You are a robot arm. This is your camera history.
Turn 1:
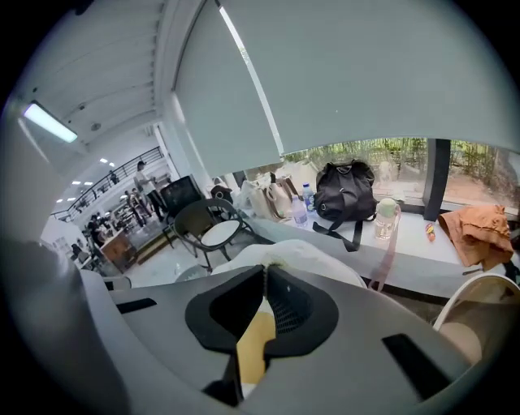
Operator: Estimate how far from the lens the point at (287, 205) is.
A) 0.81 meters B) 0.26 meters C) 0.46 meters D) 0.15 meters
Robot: A
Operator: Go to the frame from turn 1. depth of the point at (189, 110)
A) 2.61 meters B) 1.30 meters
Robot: B
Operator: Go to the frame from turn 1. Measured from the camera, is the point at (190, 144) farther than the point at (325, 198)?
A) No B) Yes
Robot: B
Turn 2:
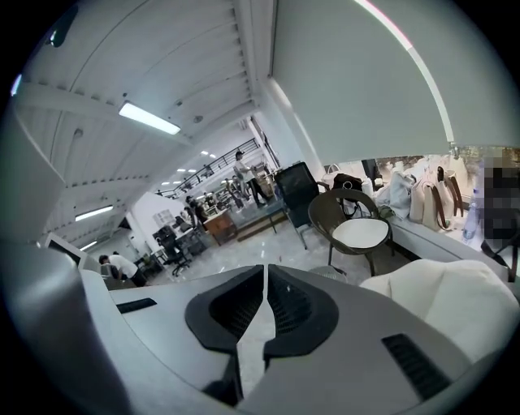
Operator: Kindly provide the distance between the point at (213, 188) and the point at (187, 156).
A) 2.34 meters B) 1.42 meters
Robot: B
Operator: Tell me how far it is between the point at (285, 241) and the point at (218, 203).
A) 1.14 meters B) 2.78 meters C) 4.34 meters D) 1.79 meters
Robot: B
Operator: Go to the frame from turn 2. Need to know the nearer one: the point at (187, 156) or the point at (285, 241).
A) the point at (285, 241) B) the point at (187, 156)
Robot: A
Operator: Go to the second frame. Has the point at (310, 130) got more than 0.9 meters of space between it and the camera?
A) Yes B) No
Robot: A
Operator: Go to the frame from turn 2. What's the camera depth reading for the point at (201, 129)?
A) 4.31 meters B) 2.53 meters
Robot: B
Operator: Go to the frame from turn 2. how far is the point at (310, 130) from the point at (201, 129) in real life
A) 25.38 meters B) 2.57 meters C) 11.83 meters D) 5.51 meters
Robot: B
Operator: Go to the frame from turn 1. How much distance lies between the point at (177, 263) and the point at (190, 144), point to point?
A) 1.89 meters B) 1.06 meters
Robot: A
